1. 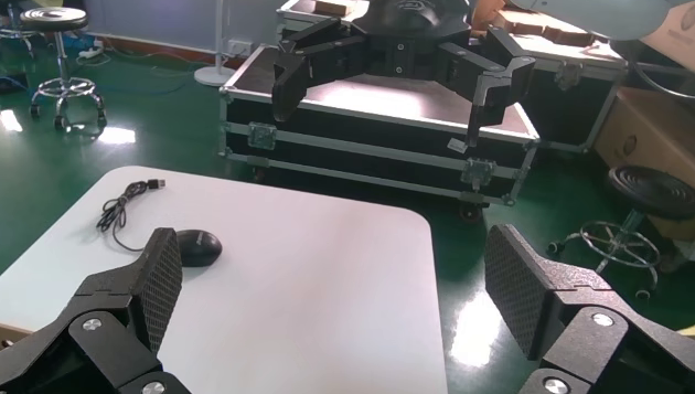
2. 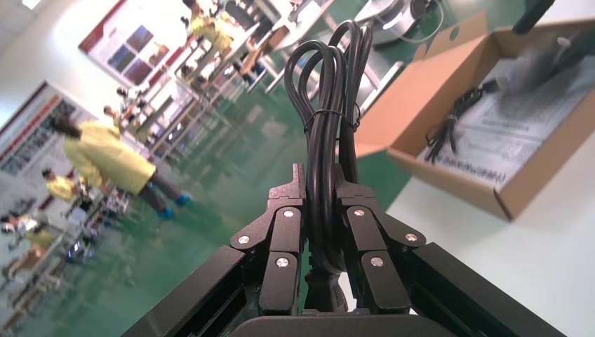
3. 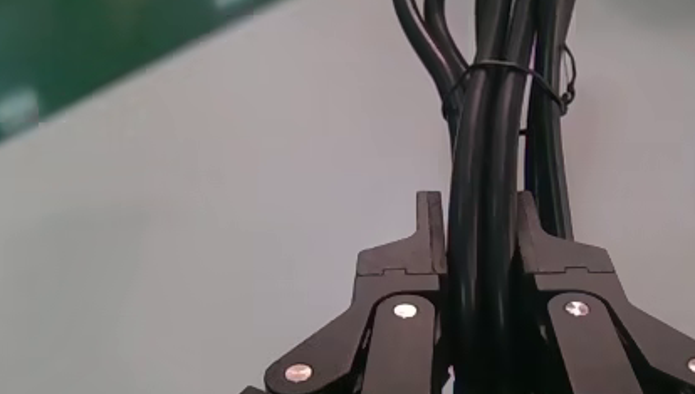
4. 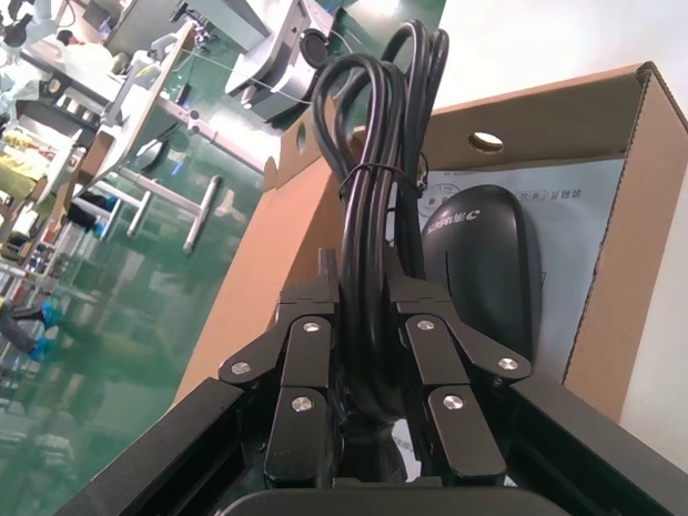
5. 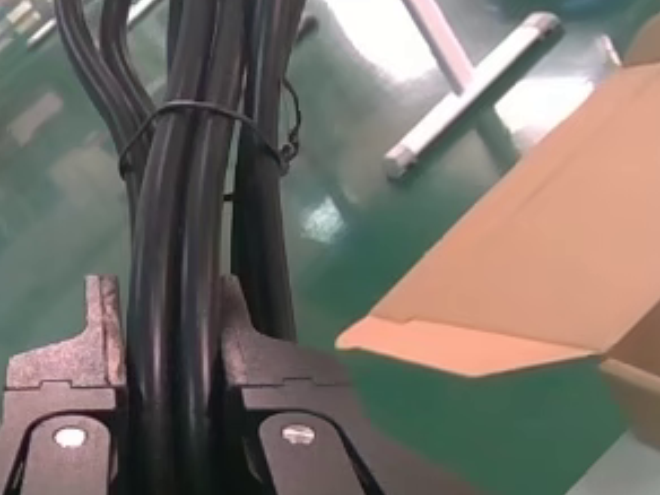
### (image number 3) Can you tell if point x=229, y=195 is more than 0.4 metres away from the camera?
No.

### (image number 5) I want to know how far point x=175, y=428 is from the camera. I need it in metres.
0.13

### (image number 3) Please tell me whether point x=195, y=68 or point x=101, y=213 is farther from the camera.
point x=195, y=68

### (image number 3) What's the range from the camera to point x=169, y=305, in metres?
0.29

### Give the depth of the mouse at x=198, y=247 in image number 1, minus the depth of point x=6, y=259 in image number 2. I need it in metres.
-4.69

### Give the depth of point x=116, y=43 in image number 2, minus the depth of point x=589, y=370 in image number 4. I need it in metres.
5.71

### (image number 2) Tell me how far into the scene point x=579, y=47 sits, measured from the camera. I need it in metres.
0.34

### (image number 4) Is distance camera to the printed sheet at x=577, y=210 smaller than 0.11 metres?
No.

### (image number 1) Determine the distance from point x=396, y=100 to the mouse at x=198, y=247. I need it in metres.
1.48

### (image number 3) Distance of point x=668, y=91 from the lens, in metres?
0.27

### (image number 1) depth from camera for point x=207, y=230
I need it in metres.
0.62

